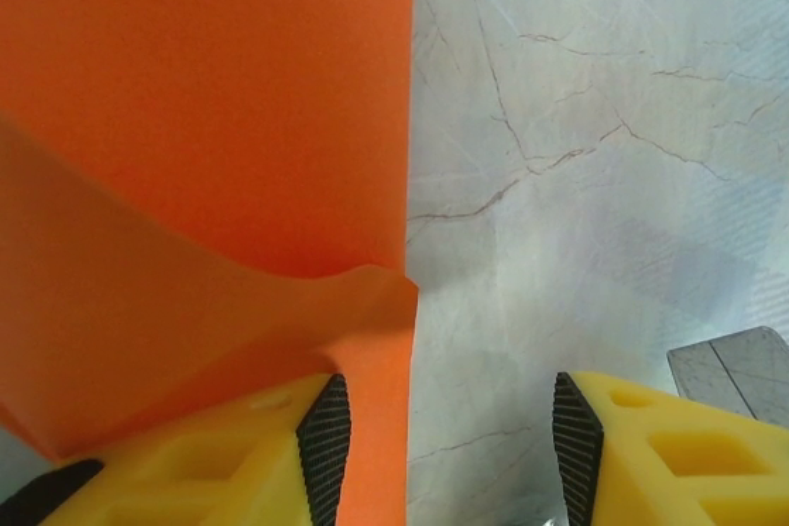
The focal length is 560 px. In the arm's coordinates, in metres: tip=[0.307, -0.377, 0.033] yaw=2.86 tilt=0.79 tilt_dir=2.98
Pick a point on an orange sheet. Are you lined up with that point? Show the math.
Orange sheet: pixel (205, 4)
Going straight down, the gripper lands at: (397, 363)
Error right in the image ≈ -0.026 m
Error up in the image ≈ 0.063 m
Image right, in the arm's axes = (cos(yaw), sin(yaw)) = (cos(2.86), sin(2.86)) = (-0.961, 0.278)
Image up, in the arm's axes = (-sin(yaw), cos(yaw)) = (-0.278, -0.961)
Move = error right * image right + error up * image up = -0.026 * (-0.961, 0.278) + 0.063 * (-0.278, -0.961) = (0.007, -0.068) m
Target = tip + move = (0.307, -0.377) + (0.007, -0.068) = (0.314, -0.445) m
Length of the move = sqrt(0.007^2 + (-0.068)^2) = 0.068 m
Lined up (within 0.02 m)? 0.068 >= 0.02, so no
